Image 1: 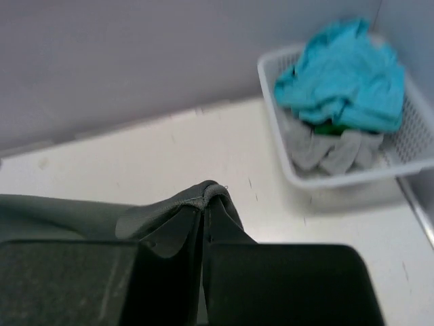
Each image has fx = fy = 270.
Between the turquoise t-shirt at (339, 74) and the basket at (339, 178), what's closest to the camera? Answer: basket
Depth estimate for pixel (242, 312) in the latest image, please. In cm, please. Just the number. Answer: 2.9
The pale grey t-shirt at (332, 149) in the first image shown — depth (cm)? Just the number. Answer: 50.2
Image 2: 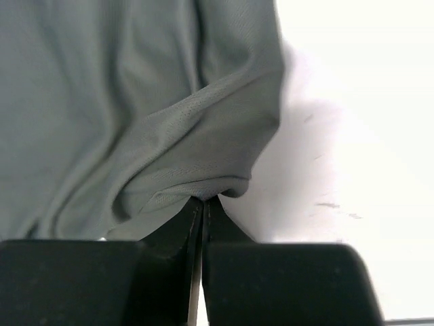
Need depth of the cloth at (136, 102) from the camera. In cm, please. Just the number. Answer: 16.3
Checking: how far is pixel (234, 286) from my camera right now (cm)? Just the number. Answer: 3.1
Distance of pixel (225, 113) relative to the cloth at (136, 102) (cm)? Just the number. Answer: 5.8
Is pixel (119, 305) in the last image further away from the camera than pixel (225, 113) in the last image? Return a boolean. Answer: False
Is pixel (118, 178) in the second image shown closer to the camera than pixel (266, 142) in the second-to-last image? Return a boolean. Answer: True
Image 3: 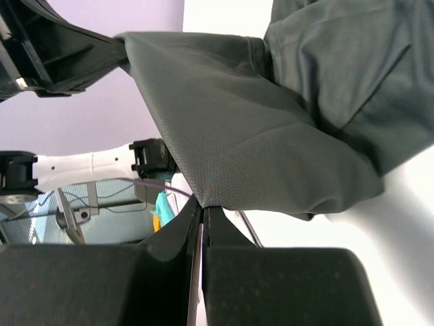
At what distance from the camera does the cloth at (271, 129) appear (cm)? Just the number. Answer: 17.6
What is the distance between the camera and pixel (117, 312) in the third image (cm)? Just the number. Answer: 2.9
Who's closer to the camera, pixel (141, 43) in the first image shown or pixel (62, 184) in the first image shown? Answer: pixel (141, 43) in the first image shown
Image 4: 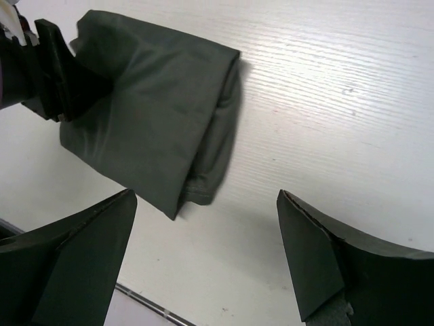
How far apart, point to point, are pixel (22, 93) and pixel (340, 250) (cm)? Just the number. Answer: 30.2
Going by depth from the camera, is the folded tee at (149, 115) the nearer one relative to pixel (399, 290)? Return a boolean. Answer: False
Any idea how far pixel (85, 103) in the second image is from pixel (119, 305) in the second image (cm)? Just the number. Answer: 16.7
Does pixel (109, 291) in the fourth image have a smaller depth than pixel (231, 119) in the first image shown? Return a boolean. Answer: True
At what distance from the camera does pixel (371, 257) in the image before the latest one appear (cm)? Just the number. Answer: 22.0
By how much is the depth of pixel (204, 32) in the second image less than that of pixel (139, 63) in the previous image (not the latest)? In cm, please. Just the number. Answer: 6.2
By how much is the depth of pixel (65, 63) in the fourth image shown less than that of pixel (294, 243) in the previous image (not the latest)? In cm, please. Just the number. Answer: 5.2
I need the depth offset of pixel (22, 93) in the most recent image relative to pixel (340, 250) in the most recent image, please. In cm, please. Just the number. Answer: 17.8
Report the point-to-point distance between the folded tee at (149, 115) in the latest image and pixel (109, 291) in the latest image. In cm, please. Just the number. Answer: 24.7
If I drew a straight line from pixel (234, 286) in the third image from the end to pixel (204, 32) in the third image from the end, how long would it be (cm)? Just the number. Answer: 14.1
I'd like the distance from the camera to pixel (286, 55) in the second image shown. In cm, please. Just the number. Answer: 14.7
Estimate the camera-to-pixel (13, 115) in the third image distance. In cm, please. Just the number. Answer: 72.7
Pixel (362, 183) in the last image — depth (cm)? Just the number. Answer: 26.4
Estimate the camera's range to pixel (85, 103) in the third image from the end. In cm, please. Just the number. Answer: 16.8
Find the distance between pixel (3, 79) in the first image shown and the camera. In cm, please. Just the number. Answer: 59.7
